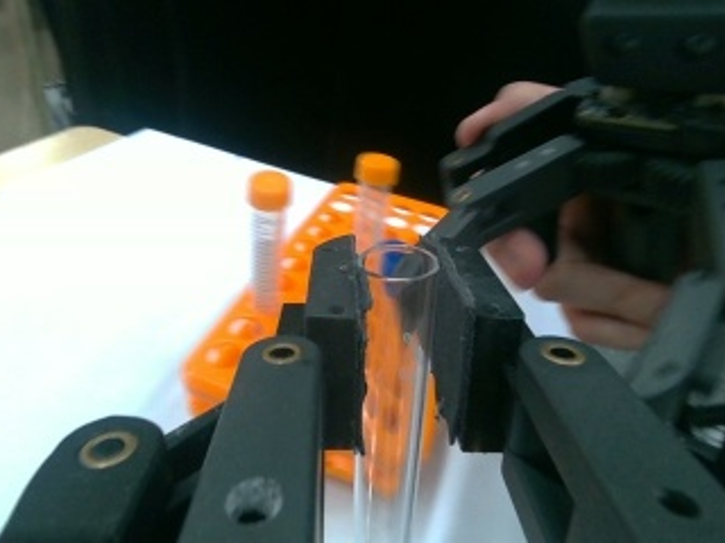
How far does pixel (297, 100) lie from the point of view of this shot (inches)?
45.9 in
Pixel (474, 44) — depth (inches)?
37.0 in
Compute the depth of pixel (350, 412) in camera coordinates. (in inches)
3.4 in
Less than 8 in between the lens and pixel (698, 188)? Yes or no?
Yes
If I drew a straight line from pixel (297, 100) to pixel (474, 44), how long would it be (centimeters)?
43.1 cm
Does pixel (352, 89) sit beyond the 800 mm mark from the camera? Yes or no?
Yes
